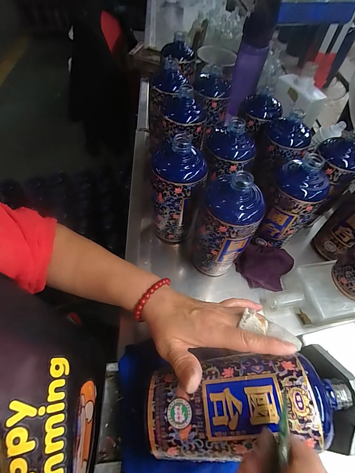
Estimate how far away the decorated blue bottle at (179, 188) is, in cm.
38.2
